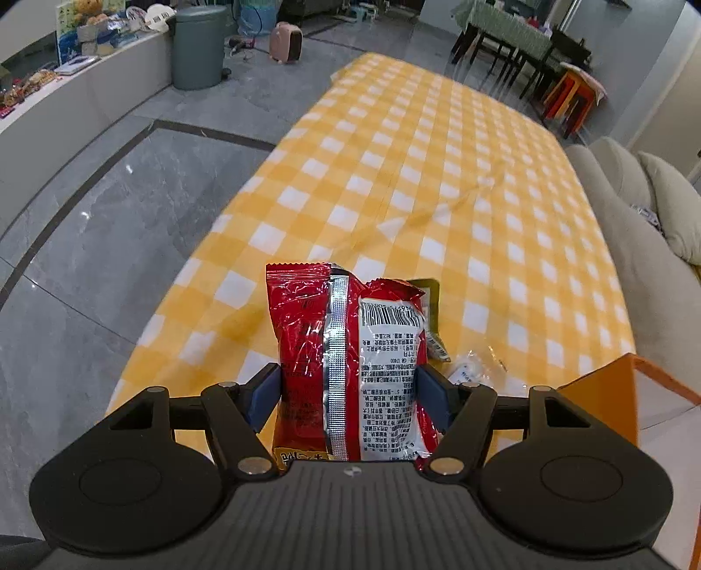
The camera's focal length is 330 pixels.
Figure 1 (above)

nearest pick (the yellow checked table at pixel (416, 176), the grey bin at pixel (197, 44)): yellow checked table
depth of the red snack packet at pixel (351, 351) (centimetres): 13
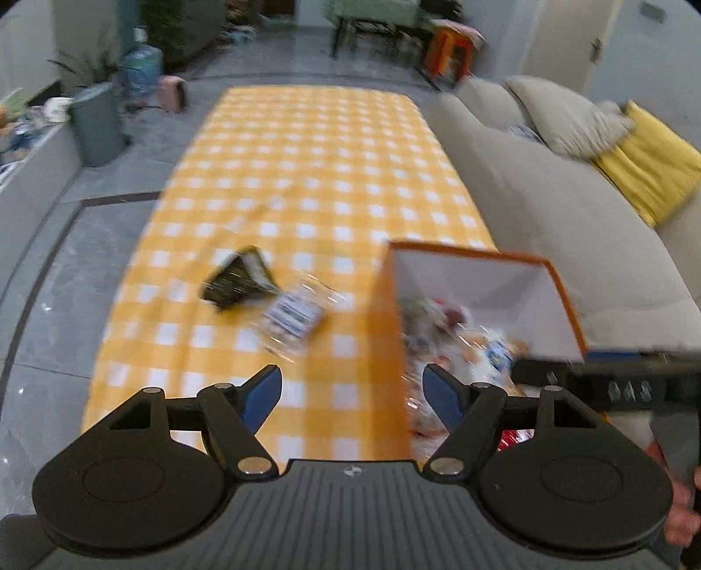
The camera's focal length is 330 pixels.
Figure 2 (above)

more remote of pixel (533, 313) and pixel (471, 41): pixel (471, 41)
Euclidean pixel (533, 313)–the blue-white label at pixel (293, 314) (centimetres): 30
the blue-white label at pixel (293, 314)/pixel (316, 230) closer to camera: blue-white label at pixel (293, 314)
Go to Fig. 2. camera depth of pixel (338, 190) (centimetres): 54
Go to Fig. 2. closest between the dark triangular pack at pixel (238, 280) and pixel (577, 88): dark triangular pack at pixel (238, 280)
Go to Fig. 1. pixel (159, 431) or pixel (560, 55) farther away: pixel (560, 55)
